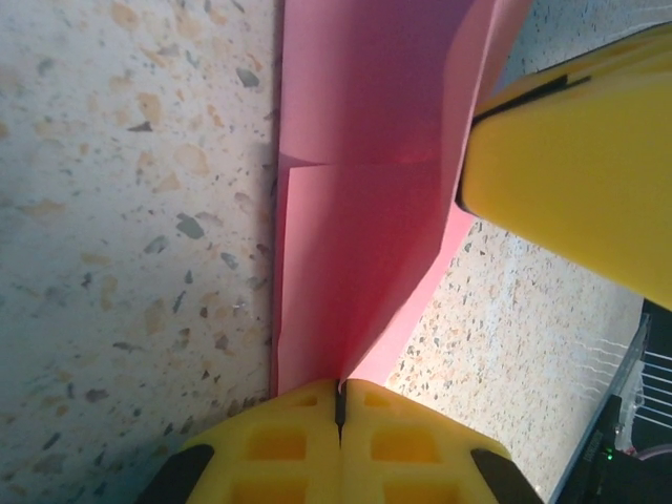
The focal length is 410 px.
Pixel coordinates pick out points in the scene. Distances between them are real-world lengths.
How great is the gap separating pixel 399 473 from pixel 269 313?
3.7 centimetres

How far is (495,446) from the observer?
6.2 cm

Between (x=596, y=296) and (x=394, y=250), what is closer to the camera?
(x=394, y=250)

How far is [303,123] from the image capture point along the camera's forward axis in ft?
0.239

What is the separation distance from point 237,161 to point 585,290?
10.87 inches

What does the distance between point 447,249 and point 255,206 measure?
7.2 centimetres

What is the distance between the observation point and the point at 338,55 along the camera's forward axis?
0.071 m

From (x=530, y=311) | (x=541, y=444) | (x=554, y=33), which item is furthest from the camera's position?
(x=541, y=444)

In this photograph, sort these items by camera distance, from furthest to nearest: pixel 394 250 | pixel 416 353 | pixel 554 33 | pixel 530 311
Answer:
pixel 530 311 > pixel 554 33 > pixel 416 353 > pixel 394 250

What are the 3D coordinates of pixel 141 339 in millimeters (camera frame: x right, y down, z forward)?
(-30, 13, 62)

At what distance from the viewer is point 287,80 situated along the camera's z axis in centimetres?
7.1

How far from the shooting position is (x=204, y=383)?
71 millimetres

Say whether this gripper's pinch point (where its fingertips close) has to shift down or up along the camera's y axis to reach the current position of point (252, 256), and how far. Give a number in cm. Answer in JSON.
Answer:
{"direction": "up", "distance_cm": 3.3}

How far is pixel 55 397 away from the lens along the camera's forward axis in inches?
2.16

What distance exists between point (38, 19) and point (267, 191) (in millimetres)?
39

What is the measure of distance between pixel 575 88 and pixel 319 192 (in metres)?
0.044

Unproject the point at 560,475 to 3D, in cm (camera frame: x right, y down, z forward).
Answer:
(17.6, 17.6, 31.8)

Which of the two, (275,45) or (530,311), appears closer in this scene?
(275,45)

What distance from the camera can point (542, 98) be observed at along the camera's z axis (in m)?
0.064

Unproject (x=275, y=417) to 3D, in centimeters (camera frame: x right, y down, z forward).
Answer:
(-1.1, 2.9, 7.1)

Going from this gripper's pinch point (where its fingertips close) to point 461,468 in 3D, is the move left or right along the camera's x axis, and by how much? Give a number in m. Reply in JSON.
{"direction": "right", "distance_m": 0.016}

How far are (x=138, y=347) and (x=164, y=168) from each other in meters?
0.027

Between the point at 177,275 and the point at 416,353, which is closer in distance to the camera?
the point at 177,275

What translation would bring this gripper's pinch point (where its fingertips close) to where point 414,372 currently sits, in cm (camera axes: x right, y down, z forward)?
(2.2, 0.2, 3.1)

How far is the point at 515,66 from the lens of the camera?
139mm

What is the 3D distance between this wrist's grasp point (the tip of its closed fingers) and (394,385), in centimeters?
2.9

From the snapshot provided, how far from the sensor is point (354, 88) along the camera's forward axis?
0.072 m
